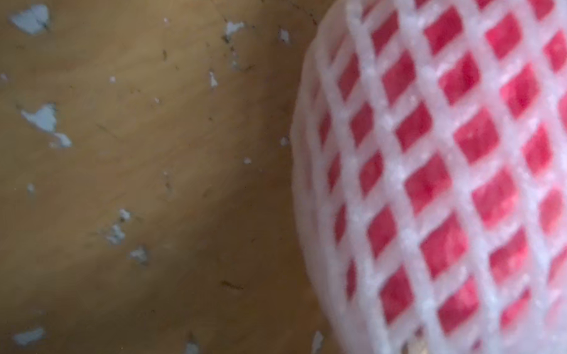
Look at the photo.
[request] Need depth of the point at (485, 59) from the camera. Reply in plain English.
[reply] I'd estimate 6.6 cm.
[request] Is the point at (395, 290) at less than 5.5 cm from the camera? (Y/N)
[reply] N
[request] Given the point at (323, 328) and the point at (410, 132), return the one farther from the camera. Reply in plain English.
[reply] That would be the point at (323, 328).
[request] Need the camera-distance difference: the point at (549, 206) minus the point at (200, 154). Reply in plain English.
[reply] Close to -7.8 cm.
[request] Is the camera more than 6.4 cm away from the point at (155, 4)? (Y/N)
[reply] Y
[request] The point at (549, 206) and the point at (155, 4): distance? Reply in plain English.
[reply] Approximately 12.1 cm.
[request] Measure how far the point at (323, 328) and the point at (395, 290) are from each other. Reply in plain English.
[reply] Straight line: 7.5 cm.
